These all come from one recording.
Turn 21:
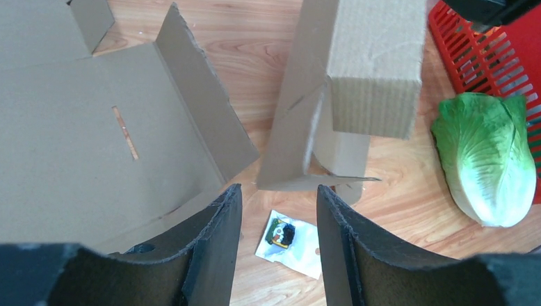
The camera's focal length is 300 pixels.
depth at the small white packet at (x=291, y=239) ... 12 in
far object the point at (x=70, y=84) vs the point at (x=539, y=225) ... the point at (x=539, y=225)
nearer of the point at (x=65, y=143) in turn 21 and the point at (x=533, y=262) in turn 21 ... the point at (x=533, y=262) in turn 21
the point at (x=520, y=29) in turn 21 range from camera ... 16 in
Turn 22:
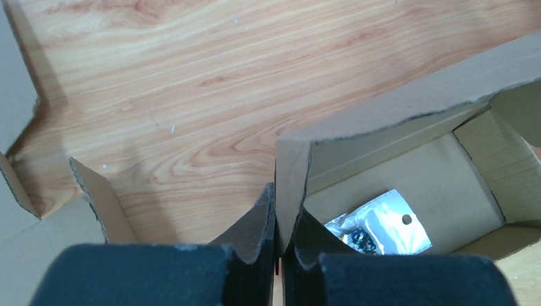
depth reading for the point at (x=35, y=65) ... 11 in
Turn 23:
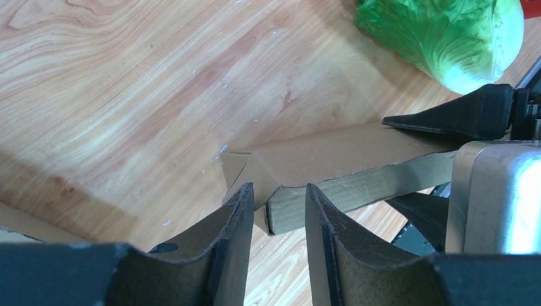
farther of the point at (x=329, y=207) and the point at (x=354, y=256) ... the point at (x=329, y=207)
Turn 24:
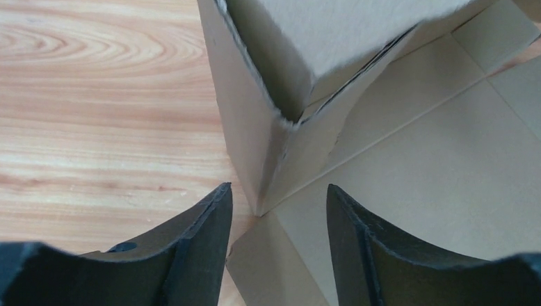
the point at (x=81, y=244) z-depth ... 9 in
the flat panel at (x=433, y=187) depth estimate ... 10 in
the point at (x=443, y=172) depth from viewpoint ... 10 in
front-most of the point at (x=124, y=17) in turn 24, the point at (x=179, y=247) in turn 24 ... the point at (x=179, y=247) in turn 24
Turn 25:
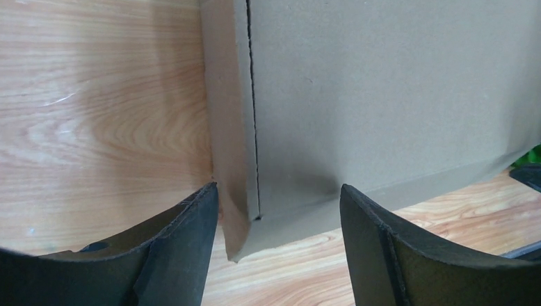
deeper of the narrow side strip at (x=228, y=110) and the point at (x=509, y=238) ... the point at (x=509, y=238)
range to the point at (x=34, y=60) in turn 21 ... 11 in
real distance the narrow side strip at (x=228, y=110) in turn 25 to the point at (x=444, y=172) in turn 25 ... 6 in
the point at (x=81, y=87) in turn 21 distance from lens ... 12 in
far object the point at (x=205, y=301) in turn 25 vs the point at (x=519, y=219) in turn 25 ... the point at (x=519, y=219) in turn 25
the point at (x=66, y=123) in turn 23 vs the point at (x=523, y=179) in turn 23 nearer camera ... the point at (x=523, y=179) in turn 23
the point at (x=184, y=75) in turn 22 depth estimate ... 11 in
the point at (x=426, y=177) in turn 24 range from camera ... 10 in
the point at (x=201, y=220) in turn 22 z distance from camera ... 10 in
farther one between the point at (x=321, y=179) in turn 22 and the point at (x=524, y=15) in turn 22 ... the point at (x=524, y=15) in turn 22
